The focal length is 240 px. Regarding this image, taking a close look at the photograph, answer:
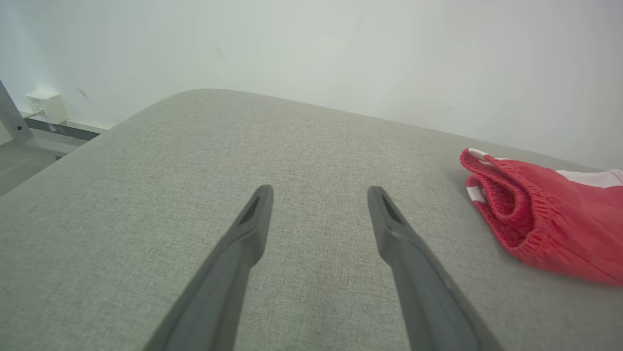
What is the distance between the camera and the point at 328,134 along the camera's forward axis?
32.8 centimetres

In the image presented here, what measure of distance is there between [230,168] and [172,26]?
1.763 feet

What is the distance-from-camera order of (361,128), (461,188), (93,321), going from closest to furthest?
1. (93,321)
2. (461,188)
3. (361,128)

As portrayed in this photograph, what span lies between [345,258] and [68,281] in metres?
0.196

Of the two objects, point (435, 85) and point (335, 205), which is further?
point (435, 85)

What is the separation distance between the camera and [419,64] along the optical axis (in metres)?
0.532

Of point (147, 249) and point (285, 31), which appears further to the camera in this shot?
point (285, 31)

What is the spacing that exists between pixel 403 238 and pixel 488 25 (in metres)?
0.627

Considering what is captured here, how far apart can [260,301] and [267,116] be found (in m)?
0.269

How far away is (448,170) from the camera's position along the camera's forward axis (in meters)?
0.296

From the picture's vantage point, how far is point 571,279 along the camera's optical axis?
196 millimetres

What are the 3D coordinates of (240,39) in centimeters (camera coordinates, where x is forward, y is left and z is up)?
(55.1, 17.0, 34.8)

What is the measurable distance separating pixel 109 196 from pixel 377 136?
0.322 meters

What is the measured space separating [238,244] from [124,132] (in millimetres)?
326

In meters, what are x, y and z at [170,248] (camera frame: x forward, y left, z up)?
(0.178, 0.109, -0.048)

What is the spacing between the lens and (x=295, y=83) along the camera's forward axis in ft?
1.951

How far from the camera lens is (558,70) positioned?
19.58 inches

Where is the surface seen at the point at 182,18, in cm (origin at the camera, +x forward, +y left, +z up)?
(53.6, 30.5, 39.5)

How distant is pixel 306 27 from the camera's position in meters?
0.520

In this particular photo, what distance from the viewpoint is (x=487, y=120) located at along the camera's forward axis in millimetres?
582

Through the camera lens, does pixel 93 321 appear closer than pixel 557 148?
Yes

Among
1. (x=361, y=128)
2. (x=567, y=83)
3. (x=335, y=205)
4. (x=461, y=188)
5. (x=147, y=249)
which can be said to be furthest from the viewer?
(x=567, y=83)

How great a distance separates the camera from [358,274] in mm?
179
